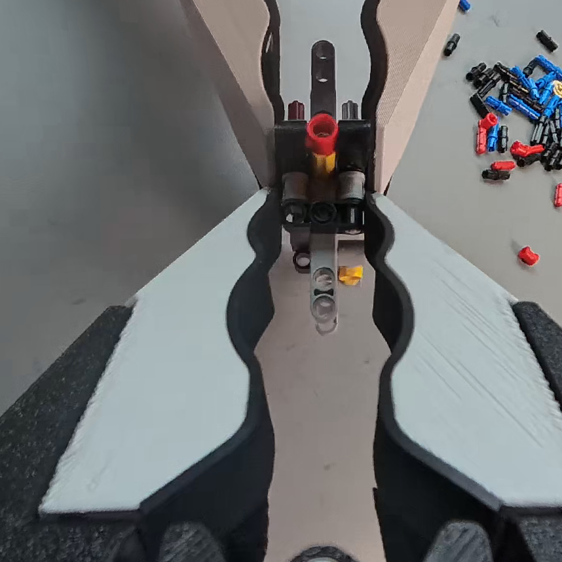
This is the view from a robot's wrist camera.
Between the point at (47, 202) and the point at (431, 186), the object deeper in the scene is the point at (431, 186).
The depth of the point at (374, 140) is 5.5 inches.
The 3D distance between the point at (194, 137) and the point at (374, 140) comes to 3.9 inches.
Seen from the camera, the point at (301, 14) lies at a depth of 10.0 inches.
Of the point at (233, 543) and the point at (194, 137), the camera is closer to the point at (233, 543).
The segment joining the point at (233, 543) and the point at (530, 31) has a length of 13.5 inches.
